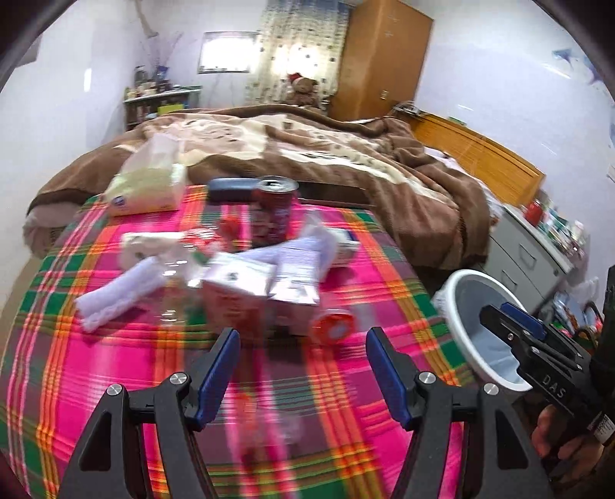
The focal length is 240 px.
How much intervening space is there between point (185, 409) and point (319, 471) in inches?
5.36

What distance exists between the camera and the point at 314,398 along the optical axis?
0.176 m

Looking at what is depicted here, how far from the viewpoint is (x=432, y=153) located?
121.5cm

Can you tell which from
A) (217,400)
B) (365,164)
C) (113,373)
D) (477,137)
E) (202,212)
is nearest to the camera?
(217,400)

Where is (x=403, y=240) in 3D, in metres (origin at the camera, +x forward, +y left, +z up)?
(0.695, -0.307, 0.093)

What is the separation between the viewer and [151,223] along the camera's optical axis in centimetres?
30.0

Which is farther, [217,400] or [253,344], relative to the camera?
[253,344]

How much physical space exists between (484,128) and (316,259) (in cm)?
167.8

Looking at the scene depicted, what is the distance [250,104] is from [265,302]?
2553mm

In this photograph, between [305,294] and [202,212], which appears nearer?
[305,294]

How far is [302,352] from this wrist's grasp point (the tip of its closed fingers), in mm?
87

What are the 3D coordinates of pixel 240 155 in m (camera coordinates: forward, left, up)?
(0.629, 0.191, 0.343)

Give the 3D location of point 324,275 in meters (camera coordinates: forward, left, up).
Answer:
(0.284, -0.023, -0.006)

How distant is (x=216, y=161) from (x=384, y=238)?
0.460 meters

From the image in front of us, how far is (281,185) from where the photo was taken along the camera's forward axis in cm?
26.5

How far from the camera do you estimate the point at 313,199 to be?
1.349 ft

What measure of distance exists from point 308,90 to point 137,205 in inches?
94.92

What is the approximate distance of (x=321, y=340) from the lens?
8.34 inches

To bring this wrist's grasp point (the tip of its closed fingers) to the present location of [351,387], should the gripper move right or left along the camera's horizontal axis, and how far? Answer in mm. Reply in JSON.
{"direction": "right", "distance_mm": 41}

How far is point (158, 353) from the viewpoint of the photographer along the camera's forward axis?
0.174m

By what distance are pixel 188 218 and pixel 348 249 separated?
241 mm

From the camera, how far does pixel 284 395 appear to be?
17.5 centimetres

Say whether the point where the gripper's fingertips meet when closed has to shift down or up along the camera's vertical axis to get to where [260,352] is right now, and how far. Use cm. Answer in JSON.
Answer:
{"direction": "down", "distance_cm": 3.8}

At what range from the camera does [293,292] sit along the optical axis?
0.624ft

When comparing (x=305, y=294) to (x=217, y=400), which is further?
(x=305, y=294)

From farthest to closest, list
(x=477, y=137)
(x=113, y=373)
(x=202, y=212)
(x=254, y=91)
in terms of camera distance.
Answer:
1. (x=254, y=91)
2. (x=477, y=137)
3. (x=202, y=212)
4. (x=113, y=373)

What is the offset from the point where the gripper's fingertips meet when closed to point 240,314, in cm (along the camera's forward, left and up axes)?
(4.7, 5.0, 0.0)
